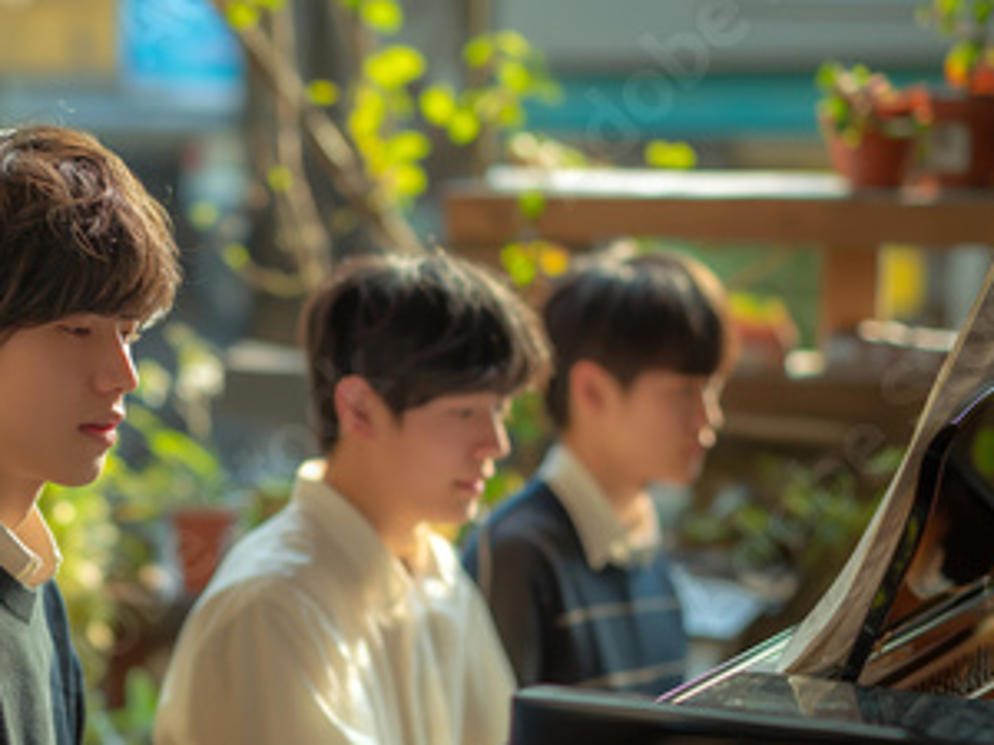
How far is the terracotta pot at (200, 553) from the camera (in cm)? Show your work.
Edges: (193, 508), (193, 599)
True span ≈ 17.6 cm
Span in the image = 599 - 508 = 91 px
Focal length ≈ 2030 px
Depth = focal length · true span / span in the image = 2030 · 17.6 / 91 = 392.6 cm
